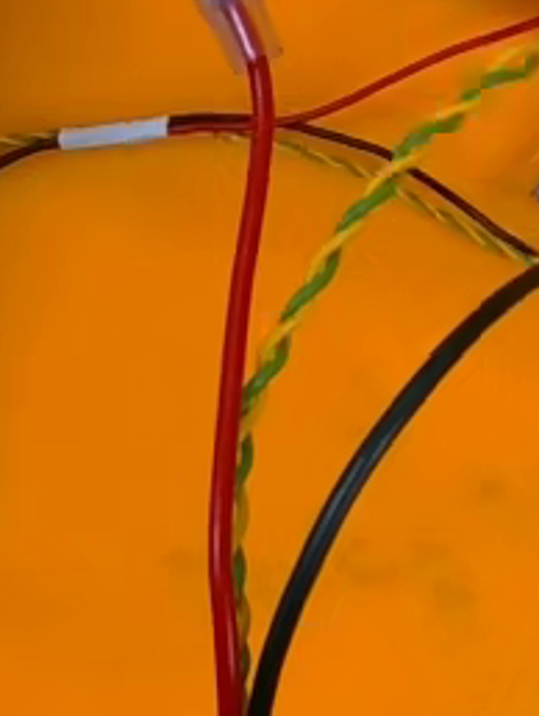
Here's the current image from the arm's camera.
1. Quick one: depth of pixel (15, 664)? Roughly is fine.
28 cm
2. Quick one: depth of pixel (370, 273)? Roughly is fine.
25 cm
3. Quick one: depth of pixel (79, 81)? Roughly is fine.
24 cm
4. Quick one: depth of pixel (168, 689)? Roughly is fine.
28 cm
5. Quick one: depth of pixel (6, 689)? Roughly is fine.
28 cm
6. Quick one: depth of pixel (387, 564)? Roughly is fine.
27 cm
